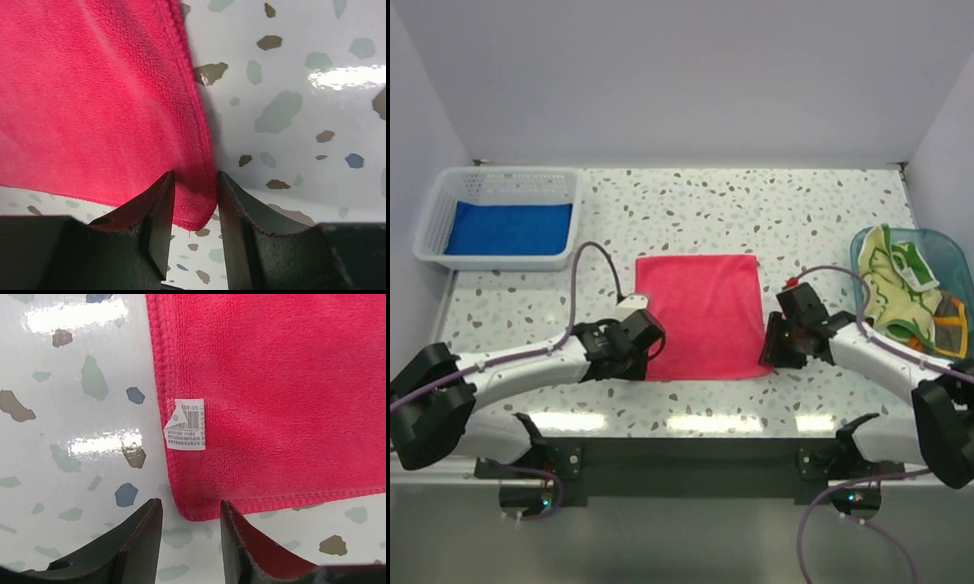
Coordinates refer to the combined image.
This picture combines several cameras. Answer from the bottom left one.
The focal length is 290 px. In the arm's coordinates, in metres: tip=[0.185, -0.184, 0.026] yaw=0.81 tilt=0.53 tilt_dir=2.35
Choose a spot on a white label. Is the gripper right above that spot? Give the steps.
White label: at (186, 424)
Spot straight below the gripper: (190, 493)
Gap right in the picture ≈ -0.002 m
Gap up in the picture ≈ 0.040 m
Picture right, in the arm's axes = (cos(yaw), sin(yaw)) = (cos(0.81), sin(0.81)) = (0.689, 0.724)
Picture up, in the arm's axes = (-sin(yaw), cos(yaw)) = (-0.724, 0.689)
Move = gap right · picture right + gap up · picture up = -0.002 · (0.689, 0.724) + 0.040 · (-0.724, 0.689) = (-0.030, 0.026) m
Target = tip + move = (0.185, -0.184) + (-0.030, 0.026) = (0.155, -0.158) m
Length of the move = √((-0.030)² + 0.026²) = 0.040 m
Lined up (within 0.02 m)? 0.040 ≥ 0.02, so no
